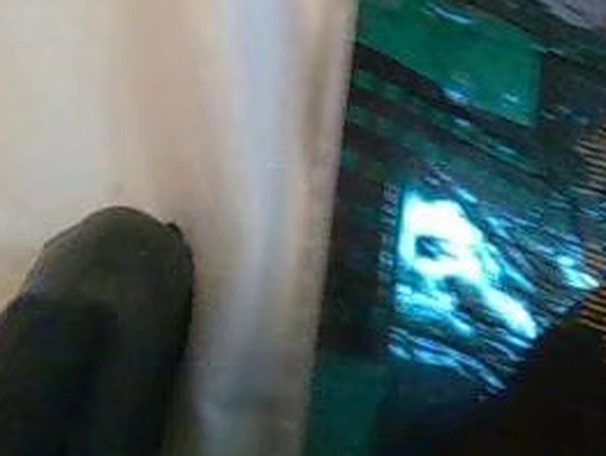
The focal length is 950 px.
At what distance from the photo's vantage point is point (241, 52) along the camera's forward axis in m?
0.104

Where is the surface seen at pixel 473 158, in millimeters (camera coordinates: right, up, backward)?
(19, 8, -104)

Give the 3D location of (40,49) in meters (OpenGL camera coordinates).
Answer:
(-0.029, 0.020, -0.106)

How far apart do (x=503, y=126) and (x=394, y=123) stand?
0.50 inches

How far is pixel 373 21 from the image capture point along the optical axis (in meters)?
0.107

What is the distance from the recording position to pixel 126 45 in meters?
0.107

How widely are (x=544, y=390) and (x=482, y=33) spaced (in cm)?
4.2

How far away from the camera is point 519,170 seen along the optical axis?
105 mm

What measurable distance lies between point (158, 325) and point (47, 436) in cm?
2.2

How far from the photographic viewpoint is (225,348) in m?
0.096

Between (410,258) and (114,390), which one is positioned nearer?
(114,390)

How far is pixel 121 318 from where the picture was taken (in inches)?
3.25

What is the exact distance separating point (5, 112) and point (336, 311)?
42 mm

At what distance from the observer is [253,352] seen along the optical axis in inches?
3.78

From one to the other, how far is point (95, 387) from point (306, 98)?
0.043m

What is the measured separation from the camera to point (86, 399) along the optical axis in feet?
0.234

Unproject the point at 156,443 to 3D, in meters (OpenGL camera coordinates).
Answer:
(-0.013, -0.019, -0.086)

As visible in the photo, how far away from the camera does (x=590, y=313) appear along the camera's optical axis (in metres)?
0.101
